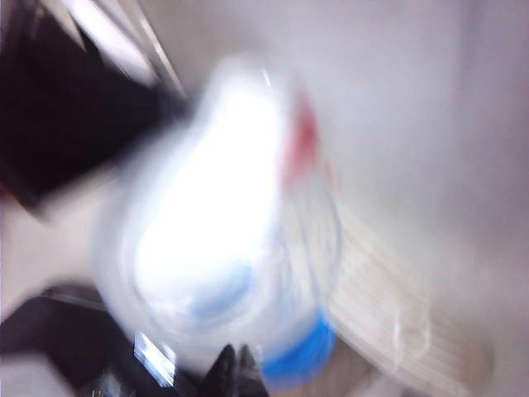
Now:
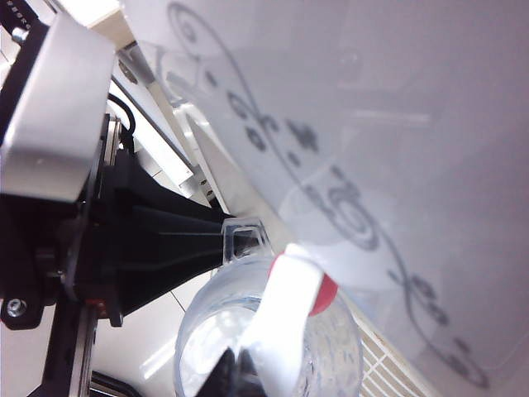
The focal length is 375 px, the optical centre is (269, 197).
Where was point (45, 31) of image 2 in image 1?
moved
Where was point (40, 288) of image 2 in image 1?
moved
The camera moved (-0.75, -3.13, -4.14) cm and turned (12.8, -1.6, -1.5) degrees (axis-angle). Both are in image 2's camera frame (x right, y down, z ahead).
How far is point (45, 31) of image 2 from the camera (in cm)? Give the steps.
Same point in image 1: it moved, so can't triangulate
Depth by eye ≈ 11.7 cm
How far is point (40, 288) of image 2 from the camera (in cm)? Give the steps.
Same point in image 1: it moved, so can't triangulate
Depth by eye ≈ 15.3 cm
